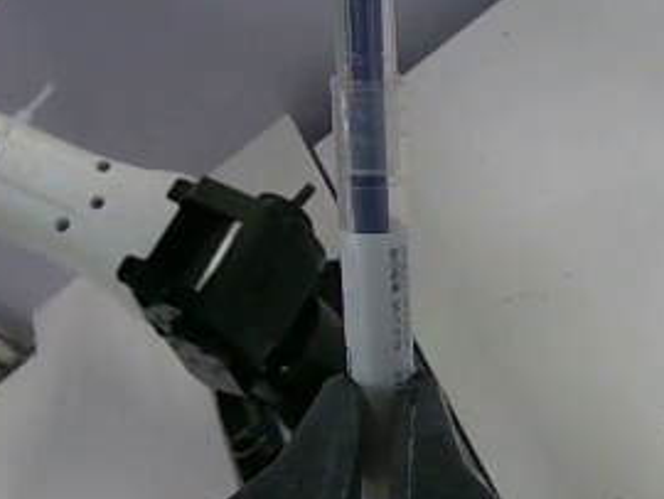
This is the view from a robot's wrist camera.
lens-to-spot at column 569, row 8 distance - 26in.
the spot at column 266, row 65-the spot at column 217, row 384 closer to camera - The spot at column 217, row 384.
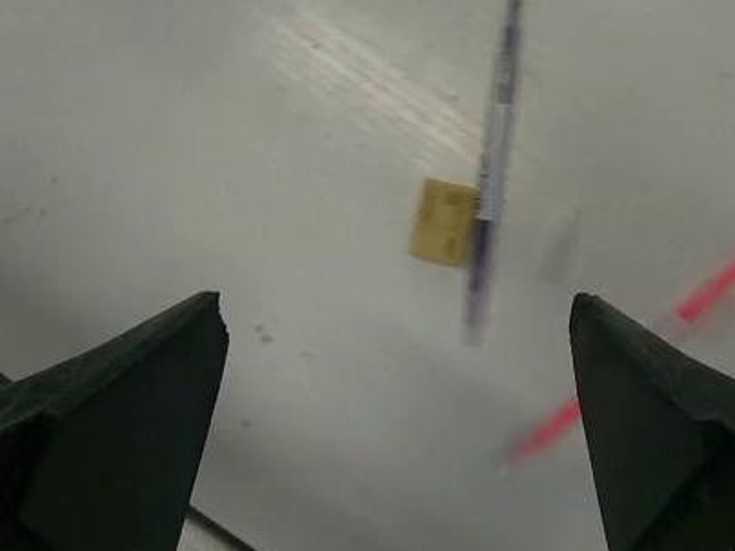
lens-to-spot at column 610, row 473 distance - 5in.
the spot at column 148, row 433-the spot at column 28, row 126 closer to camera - The spot at column 148, row 433.
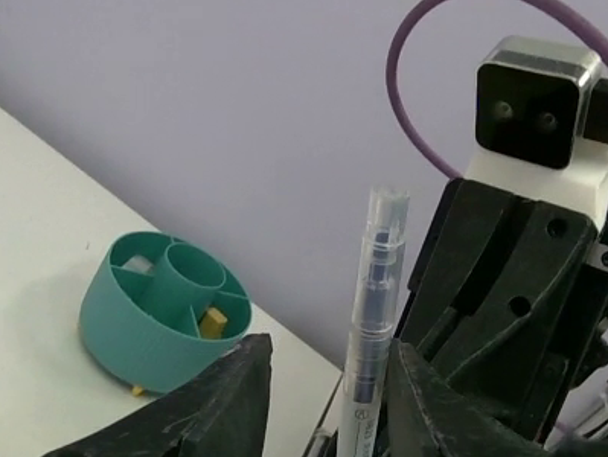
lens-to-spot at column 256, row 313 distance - 31in.
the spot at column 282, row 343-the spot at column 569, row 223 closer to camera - The spot at column 569, row 223.
